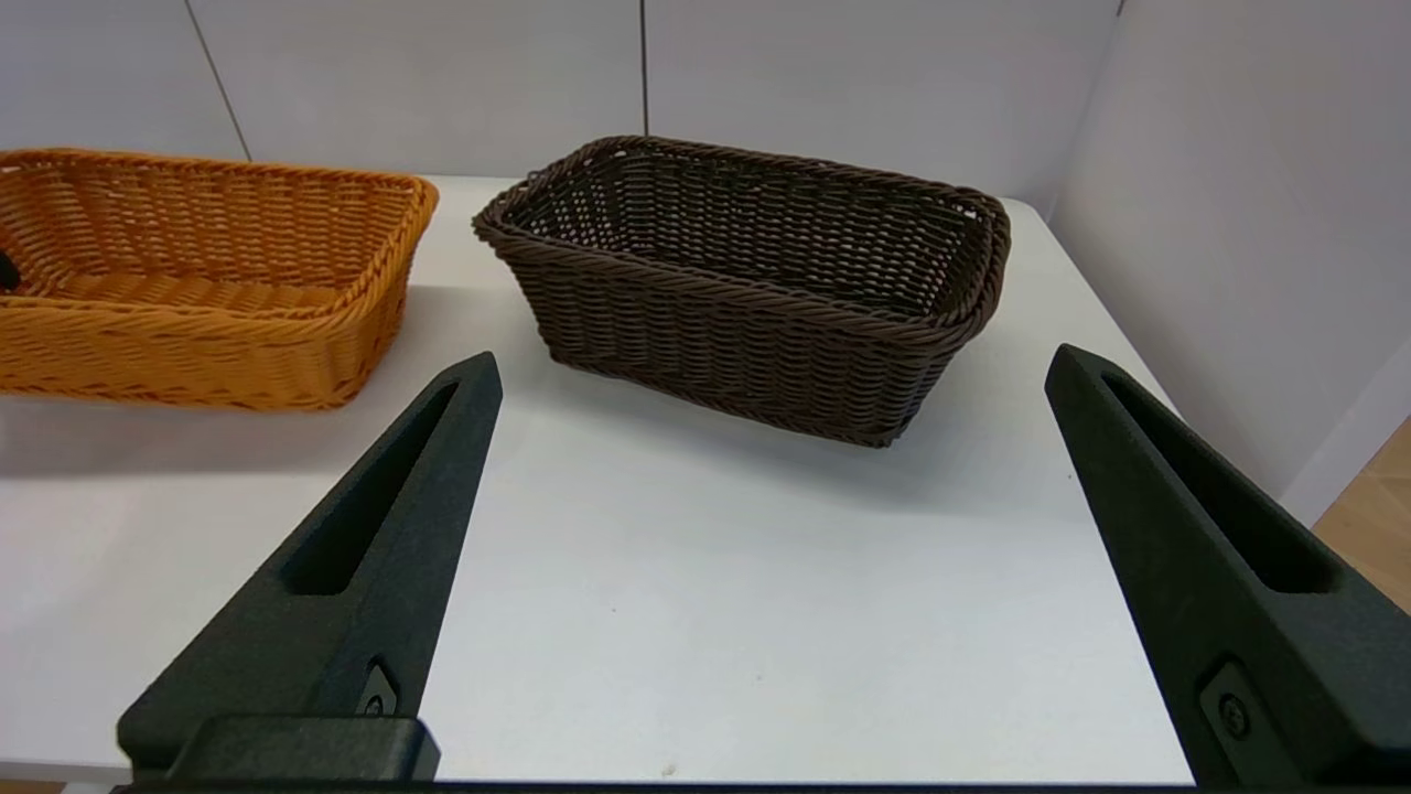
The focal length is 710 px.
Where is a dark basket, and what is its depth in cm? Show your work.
Position in the image: (750, 342)
Endpoints: (474, 226), (981, 330)
Size in the image = √((981 - 474)² + (330 - 226)²) = 518 px
Actual size ≈ 26.8 cm
Distance = focal length × actual size / size in the image = 710 × 26.8 / 518 = 36.7 cm
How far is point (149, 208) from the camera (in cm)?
48.5
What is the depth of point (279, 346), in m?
0.353
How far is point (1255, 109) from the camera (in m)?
0.426
